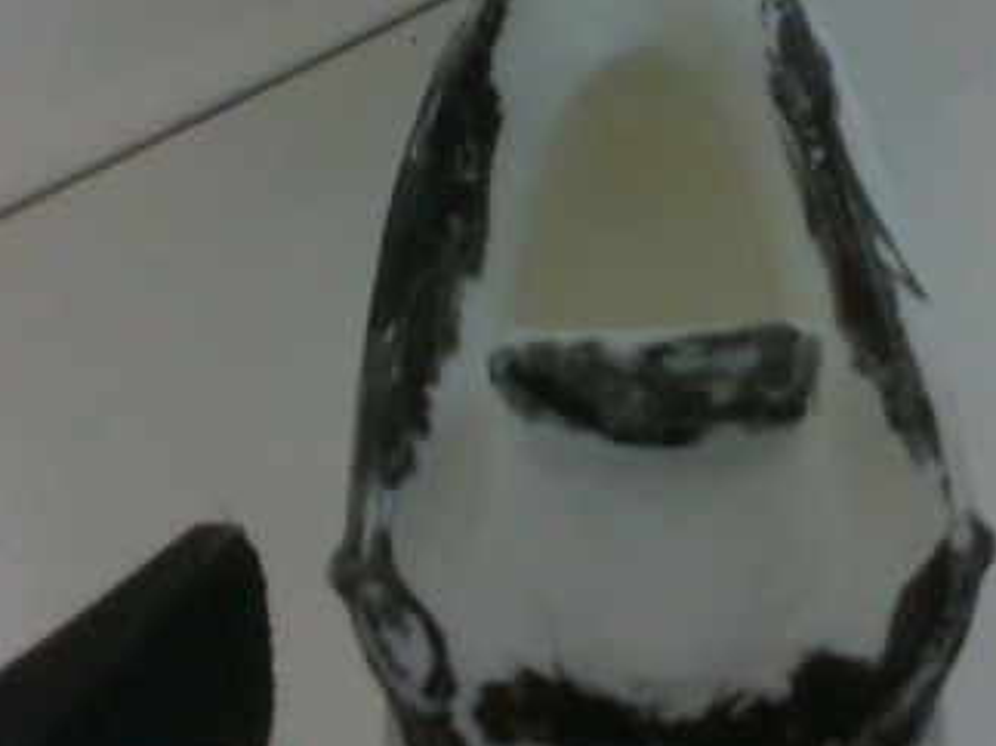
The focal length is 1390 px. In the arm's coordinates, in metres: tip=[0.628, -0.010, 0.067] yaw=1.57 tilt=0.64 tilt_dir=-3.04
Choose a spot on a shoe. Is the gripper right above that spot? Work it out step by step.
Shoe: pixel (661, 368)
Going straight down, the gripper lands at: (690, 623)
Offset right in the image: about -0.001 m
Offset up in the image: about 0.017 m
Image right, in the arm's axes = (cos(yaw), sin(yaw)) = (cos(1.57), sin(1.57)) = (0.001, 1.000)
Image up, in the arm's axes = (-sin(yaw), cos(yaw)) = (-1.000, 0.001)
Move = offset right * image right + offset up * image up = -0.001 * (0.001, 1.000) + 0.017 * (-1.000, 0.001) = (-0.017, -0.001) m
Goal = tip + move = (0.628, -0.010) + (-0.017, -0.001) = (0.611, -0.011) m
Length of the move = sqrt((-0.017)^2 + (-0.001)^2) = 0.017 m
Lined up (within 0.02 m)? 0.017 < 0.02, so yes
